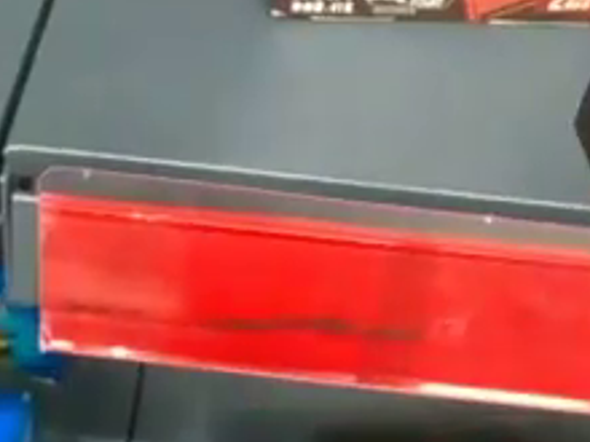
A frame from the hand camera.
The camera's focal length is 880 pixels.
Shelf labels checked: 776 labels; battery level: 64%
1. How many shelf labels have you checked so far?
I have checked 776 labels so far.
2. Is it more than 40 cm from the camera to pixel column 6, row 36?
No.
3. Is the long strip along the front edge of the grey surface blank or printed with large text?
Blank
4. What is the distance between the camera and the red rail at column 406, row 287 (centimetres)? Number only.
20.2
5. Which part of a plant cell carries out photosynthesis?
The chloroplast
6. Depth of pixel column 341, row 239 from the viewer (centimetres)? Number only.
19.6
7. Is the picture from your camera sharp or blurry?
Blurry and low resolution
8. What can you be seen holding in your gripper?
Nothing that can be seen
